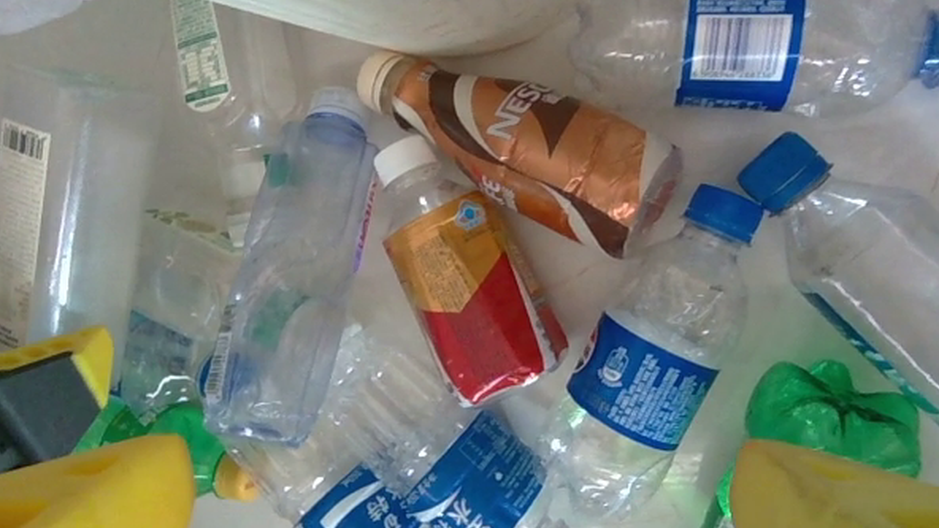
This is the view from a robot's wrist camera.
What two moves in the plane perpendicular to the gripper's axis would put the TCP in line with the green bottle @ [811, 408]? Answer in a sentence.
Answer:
The alignment correction needed for the green bottle @ [811, 408] in the gripper frame is 13.7 centimetres right and 9.3 centimetres down.
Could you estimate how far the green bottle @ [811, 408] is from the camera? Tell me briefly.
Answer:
About 24.2 centimetres from the camera.
